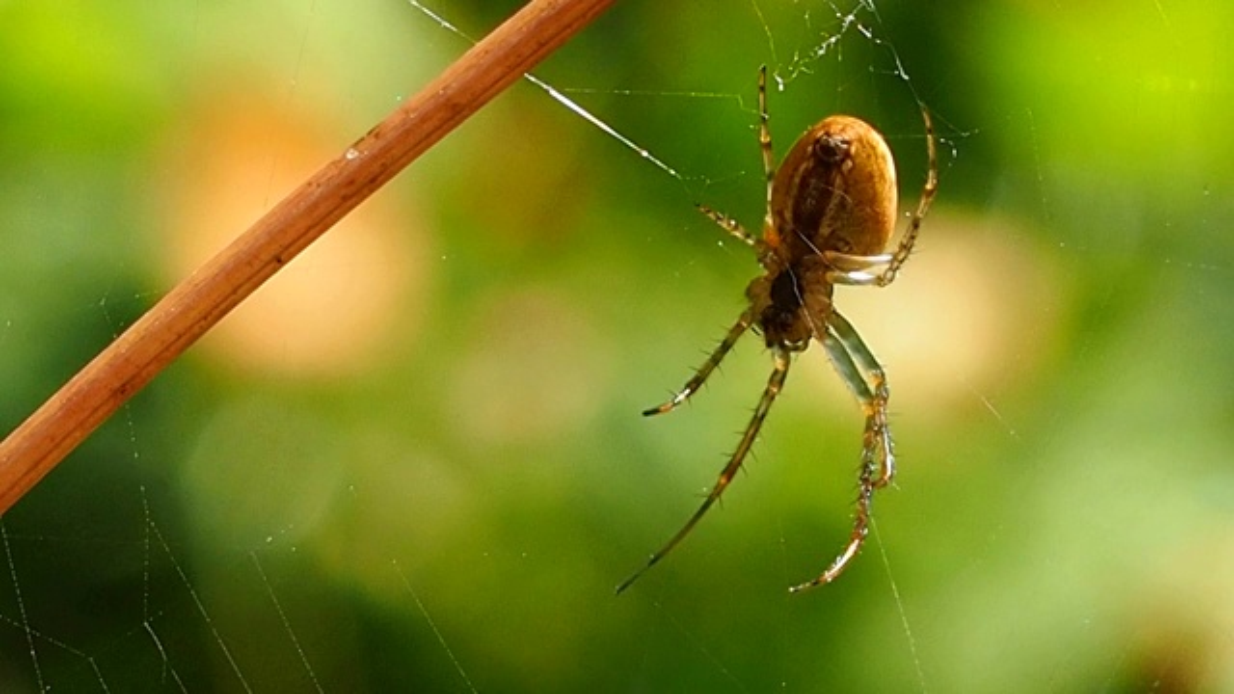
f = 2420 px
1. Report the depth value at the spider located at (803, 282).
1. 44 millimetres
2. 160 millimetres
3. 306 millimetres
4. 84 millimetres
4
